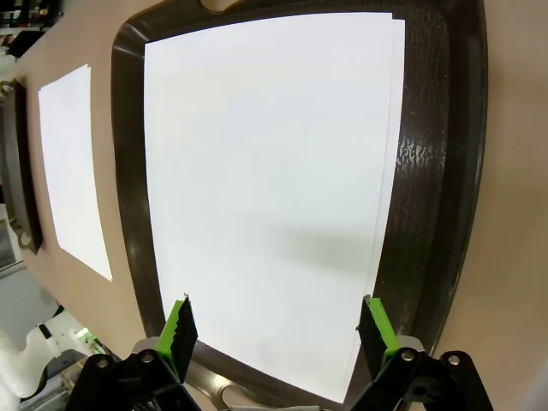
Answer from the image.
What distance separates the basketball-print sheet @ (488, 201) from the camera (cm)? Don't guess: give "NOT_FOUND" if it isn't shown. NOT_FOUND
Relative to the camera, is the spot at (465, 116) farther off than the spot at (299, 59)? nope
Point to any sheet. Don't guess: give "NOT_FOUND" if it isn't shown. (266, 187)
